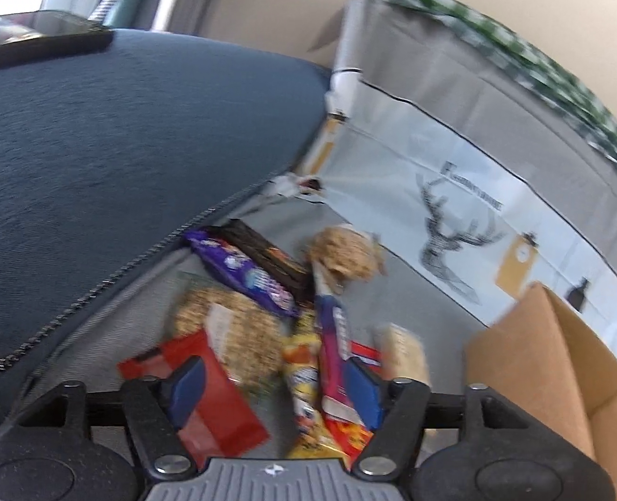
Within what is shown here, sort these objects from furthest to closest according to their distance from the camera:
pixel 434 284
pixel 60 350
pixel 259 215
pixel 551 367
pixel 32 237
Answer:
pixel 434 284 > pixel 259 215 > pixel 551 367 > pixel 60 350 > pixel 32 237

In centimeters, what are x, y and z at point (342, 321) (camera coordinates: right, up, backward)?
(3.0, -6.2, -30.0)

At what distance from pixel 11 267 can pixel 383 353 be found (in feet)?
0.981

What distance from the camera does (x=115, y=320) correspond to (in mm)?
217

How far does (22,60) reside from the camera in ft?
0.350

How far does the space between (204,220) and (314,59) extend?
543mm

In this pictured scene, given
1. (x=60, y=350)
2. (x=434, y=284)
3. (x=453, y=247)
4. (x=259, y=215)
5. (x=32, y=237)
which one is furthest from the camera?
(x=453, y=247)

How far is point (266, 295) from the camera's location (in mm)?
291

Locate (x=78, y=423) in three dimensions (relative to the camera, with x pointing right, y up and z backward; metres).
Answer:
(-0.055, -0.041, -0.062)

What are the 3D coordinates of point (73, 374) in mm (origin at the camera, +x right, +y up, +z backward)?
(-146, -75, -170)

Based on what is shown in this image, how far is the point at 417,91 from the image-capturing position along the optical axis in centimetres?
55.8

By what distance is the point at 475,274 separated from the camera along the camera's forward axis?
55.9 centimetres

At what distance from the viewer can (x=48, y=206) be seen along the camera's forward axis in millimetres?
136

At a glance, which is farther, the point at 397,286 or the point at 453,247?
the point at 453,247

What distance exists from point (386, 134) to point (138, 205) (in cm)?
48.5

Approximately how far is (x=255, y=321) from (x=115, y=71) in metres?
0.197

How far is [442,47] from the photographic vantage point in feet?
1.732

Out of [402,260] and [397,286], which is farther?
[402,260]

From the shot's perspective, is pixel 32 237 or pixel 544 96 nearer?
pixel 32 237

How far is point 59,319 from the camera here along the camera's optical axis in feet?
0.554

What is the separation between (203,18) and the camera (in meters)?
0.735

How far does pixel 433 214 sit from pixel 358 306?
291mm

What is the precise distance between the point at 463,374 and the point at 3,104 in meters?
0.460
